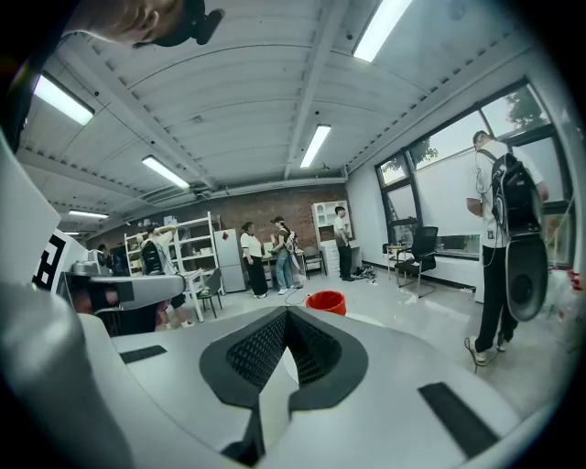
<question>What distance is the surface at (337, 222) from the camera at?
A: 192 cm
B: 131 cm
C: 279 cm</question>
<answer>C: 279 cm</answer>
<question>What depth does the camera see the surface at (242, 125) at?
A: 109 cm
B: 161 cm</question>
<answer>B: 161 cm</answer>
<question>Estimate the camera's range to the surface at (216, 189).
A: 152 cm
B: 222 cm
C: 323 cm</question>
<answer>C: 323 cm</answer>
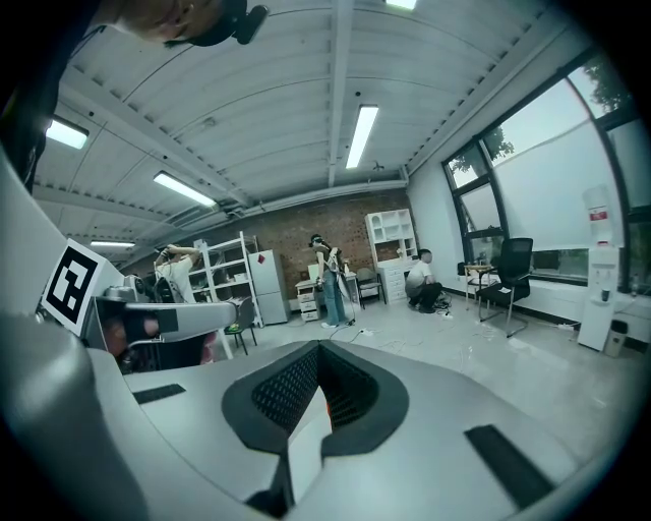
<question>What distance is the surface at (319, 164) from the camera at?
A: 106 cm
B: 161 cm
C: 246 cm</question>
<answer>C: 246 cm</answer>
<question>What depth does the camera see the surface at (263, 164) at?
A: 101 cm
B: 307 cm
C: 212 cm
D: 146 cm</question>
<answer>C: 212 cm</answer>
<question>Estimate the camera's range to the surface at (232, 176).
A: 217 cm
B: 130 cm
C: 362 cm</question>
<answer>A: 217 cm</answer>
